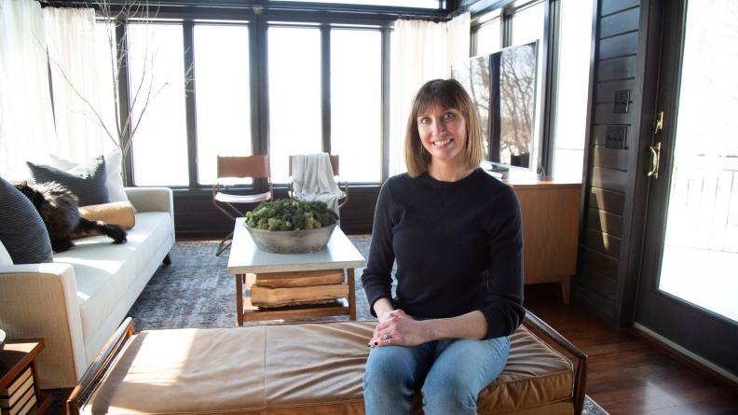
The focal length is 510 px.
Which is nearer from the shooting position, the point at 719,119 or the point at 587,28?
the point at 719,119

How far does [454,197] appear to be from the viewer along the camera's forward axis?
1.45 m

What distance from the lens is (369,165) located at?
18.2 feet

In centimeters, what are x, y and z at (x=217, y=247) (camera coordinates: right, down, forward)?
(-138, 36, 460)

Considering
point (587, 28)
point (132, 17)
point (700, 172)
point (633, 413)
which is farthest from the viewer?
point (132, 17)

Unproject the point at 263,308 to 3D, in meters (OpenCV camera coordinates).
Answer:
(-0.52, 0.49, 2.48)

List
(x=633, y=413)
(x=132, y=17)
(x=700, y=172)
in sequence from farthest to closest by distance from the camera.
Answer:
(x=132, y=17) > (x=700, y=172) > (x=633, y=413)

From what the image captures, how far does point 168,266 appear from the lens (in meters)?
3.97

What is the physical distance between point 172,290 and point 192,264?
655mm

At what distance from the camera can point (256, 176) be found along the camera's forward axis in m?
4.80

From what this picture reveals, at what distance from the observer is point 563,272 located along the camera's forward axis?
10.3 ft

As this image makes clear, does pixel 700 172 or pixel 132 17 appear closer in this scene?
pixel 700 172

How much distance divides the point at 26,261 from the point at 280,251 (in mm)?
1056

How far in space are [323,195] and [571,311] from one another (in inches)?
92.6

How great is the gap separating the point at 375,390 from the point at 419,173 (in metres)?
0.65

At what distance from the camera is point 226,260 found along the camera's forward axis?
412 cm

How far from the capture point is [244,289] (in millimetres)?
2986

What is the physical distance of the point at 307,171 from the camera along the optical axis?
4.71m

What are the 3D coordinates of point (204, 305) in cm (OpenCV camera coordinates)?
(-102, 61, 313)

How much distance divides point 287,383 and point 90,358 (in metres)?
1.13

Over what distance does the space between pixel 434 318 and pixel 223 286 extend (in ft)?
7.76

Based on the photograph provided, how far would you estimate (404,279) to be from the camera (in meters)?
1.51

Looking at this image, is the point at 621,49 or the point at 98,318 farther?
the point at 621,49
